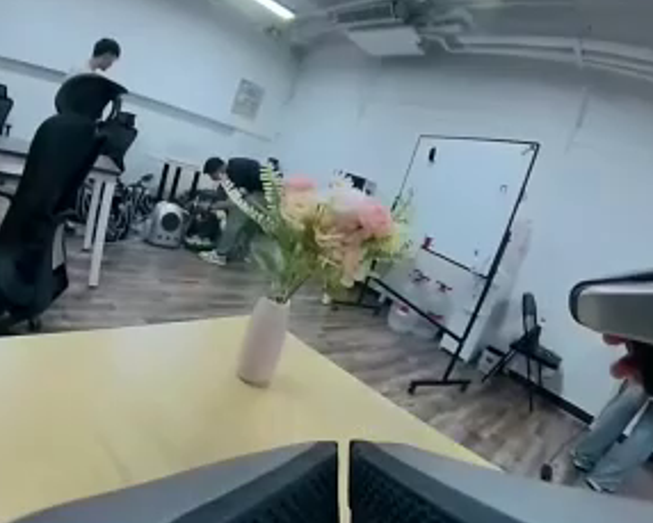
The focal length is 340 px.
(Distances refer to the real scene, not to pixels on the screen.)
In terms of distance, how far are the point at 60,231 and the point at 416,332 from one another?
305.4 cm

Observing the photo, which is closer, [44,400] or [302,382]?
[44,400]

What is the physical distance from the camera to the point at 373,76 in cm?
465.8

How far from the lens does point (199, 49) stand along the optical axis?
4585 millimetres

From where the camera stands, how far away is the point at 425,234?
9.091ft

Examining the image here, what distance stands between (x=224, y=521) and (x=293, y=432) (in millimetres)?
388

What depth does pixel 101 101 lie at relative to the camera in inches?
39.65

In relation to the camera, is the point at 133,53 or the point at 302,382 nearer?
the point at 302,382

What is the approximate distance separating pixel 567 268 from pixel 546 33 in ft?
7.603

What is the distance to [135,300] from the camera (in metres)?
2.171

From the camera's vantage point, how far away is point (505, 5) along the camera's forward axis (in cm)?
278.6

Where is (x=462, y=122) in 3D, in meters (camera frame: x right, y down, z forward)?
(1.542, -1.611, 3.673)

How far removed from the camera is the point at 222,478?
3.19 inches

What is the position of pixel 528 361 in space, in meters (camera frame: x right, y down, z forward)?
(1.741, 0.868, 2.662)

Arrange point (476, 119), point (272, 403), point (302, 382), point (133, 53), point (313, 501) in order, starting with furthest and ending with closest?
point (133, 53), point (476, 119), point (302, 382), point (272, 403), point (313, 501)

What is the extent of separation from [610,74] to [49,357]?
14.253 ft

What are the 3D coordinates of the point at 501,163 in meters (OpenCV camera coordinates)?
(1.242, -0.712, 2.274)

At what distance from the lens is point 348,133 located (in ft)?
15.836

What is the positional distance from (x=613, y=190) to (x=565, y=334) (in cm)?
138.8

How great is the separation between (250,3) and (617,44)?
473.1 centimetres

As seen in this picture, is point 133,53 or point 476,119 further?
point 133,53

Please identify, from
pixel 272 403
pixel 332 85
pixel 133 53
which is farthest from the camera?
pixel 332 85

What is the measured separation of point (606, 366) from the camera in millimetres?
2385
